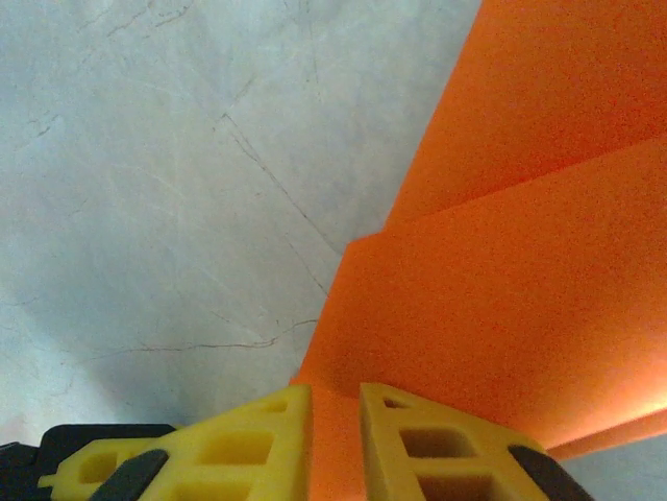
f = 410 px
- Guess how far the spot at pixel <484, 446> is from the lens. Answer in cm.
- Estimated at 6.3 cm.
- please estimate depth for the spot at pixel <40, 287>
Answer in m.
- About 0.173 m from the camera.
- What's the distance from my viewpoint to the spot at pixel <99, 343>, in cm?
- 16.2 cm, roughly.
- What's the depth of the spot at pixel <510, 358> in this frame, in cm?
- Looks like 6.1 cm.
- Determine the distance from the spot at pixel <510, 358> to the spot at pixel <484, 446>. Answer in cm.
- Approximately 1.5 cm.
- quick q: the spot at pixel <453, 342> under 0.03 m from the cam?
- no
